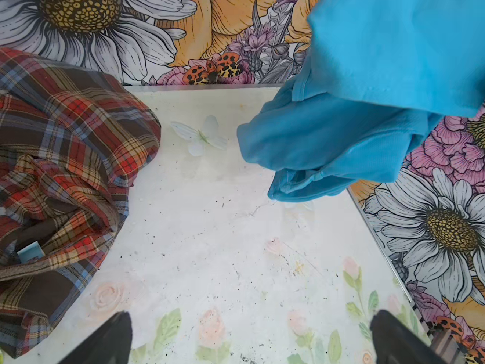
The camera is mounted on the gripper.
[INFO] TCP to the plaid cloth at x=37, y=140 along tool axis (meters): 0.25
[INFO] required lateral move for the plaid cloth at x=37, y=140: left
